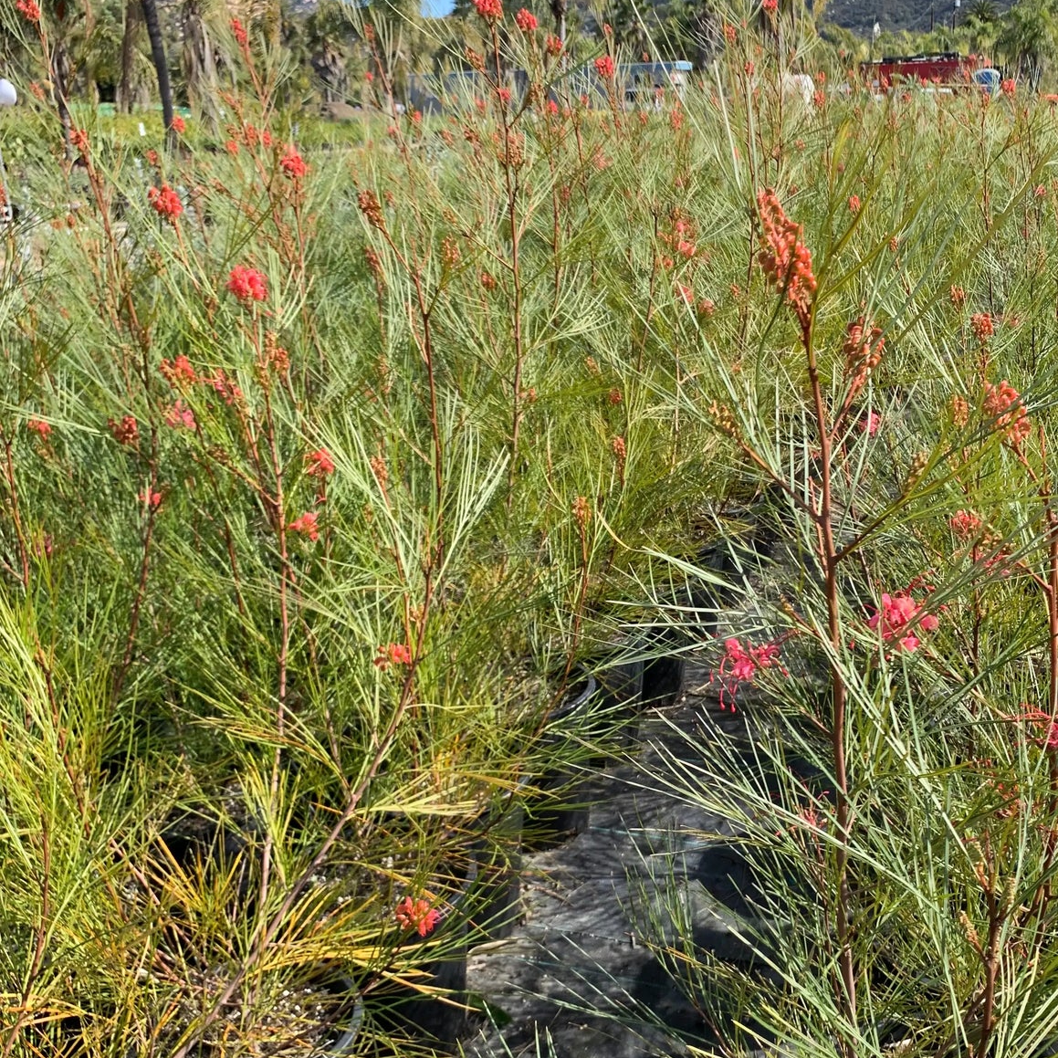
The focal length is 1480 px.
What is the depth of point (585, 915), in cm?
159.3
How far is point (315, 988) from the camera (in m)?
1.366
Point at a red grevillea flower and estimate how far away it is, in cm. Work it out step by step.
Pixel: (785, 254)
Endpoints: (762, 189), (806, 319)
Span in the image = √((806 − 762)² + (319 − 189)²) = 137 px
Physical span ≈ 9.3 cm
Distance from the camera = focal length × physical span / span in the image = 1480 × 9.3 / 137 = 100.5 cm
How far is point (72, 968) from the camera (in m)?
1.245
